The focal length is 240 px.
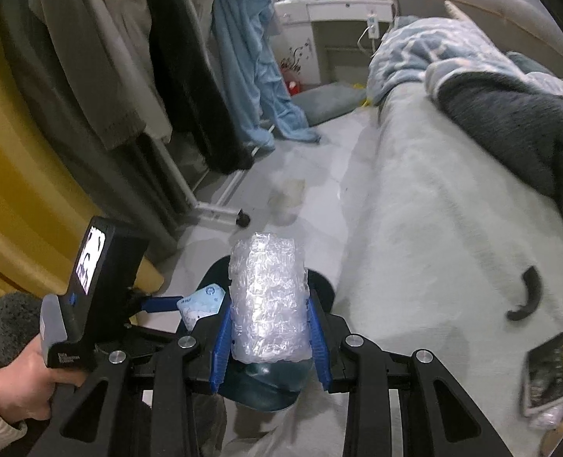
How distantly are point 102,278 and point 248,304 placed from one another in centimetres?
9.5

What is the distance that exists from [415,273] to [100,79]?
517 millimetres

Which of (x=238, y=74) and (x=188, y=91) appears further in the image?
(x=238, y=74)

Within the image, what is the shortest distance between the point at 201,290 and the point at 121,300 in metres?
0.15

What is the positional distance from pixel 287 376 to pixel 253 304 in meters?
0.51

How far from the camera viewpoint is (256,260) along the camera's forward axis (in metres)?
0.11

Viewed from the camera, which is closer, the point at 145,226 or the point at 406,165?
the point at 406,165

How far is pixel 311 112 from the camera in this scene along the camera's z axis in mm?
1127

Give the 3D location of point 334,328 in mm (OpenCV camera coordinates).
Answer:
(21, 39, 87)

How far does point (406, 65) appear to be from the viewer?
434 mm

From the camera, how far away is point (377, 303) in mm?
174

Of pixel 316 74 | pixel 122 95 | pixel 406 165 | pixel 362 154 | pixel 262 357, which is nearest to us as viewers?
pixel 262 357

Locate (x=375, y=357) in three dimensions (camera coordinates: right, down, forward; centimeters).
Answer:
(3.1, 4.2, 6.6)

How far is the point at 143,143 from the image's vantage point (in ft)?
2.06

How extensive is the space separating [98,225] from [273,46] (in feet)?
5.08

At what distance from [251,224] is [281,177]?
0.25 metres

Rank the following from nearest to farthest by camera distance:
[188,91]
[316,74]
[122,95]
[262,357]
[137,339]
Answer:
1. [262,357]
2. [137,339]
3. [122,95]
4. [188,91]
5. [316,74]

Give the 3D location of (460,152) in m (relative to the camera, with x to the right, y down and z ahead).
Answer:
(0.238, -0.102, 0.238)

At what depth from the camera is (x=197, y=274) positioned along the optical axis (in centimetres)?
73.1

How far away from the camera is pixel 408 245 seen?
0.19 meters

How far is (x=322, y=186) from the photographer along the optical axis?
34.07 inches

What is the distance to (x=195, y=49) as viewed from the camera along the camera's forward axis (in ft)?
1.11

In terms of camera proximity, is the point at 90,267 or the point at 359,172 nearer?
the point at 90,267
